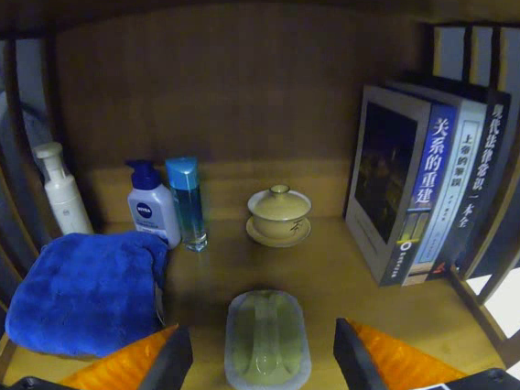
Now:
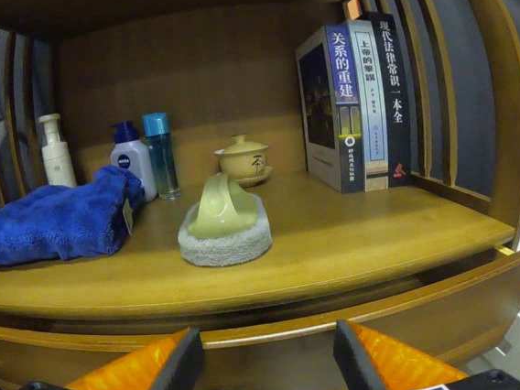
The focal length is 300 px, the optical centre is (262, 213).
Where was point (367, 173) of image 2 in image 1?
[410, 272]
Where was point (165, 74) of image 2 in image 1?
[195, 92]
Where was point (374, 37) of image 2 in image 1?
[482, 128]
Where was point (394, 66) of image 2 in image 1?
[485, 166]
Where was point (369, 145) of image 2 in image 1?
[423, 249]
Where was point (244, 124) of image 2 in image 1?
[285, 165]
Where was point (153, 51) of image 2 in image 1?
[181, 58]
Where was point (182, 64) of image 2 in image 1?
[218, 81]
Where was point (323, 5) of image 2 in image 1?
[410, 24]
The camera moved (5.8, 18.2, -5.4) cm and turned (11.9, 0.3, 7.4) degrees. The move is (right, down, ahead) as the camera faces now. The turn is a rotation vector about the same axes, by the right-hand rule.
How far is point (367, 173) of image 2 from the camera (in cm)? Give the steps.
In image 1: (410, 272)
Lens distortion: too large to triangulate
Depth by eye ≈ 36.2 cm
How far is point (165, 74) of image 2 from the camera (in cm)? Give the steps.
In image 1: (195, 92)
Lens distortion: too large to triangulate
Depth by eye ≈ 44.8 cm
